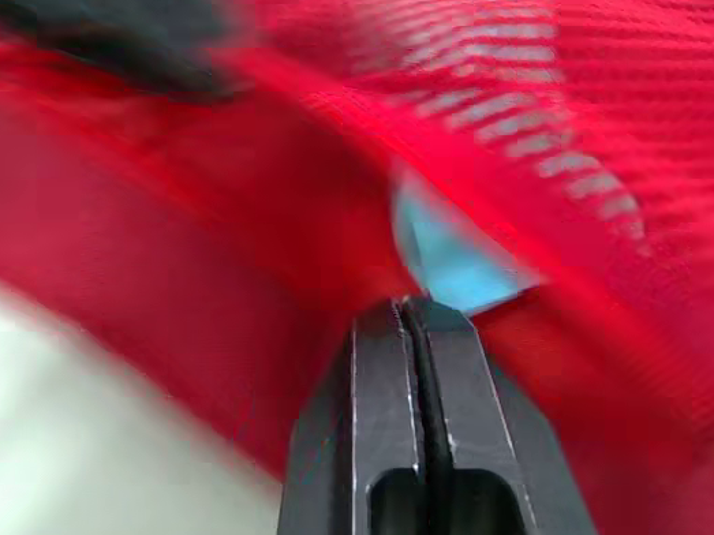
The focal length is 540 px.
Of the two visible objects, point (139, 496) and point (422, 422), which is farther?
point (139, 496)

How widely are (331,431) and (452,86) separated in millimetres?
70

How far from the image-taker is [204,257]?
96 millimetres

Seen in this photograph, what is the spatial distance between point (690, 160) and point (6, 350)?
0.459 ft

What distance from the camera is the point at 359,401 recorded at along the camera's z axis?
6.4cm

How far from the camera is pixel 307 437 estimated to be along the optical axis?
0.203 feet

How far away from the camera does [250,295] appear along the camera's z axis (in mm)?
96

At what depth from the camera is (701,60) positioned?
119mm

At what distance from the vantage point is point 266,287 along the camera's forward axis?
0.097 metres

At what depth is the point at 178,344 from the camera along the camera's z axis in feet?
0.307

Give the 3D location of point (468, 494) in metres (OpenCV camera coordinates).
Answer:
(0.012, 0.025, 0.058)

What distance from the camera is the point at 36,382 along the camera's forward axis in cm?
9.8

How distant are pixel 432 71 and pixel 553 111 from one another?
0.024 meters

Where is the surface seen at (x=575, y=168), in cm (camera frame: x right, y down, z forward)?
(3.9, -1.8, 9.8)

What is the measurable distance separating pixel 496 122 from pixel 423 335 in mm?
46

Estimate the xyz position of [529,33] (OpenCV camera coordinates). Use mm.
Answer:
(35, -48, 111)

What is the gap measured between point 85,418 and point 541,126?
0.100 m

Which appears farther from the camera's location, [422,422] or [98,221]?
[98,221]

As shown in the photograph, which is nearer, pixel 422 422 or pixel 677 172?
pixel 422 422

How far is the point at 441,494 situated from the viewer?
0.198ft
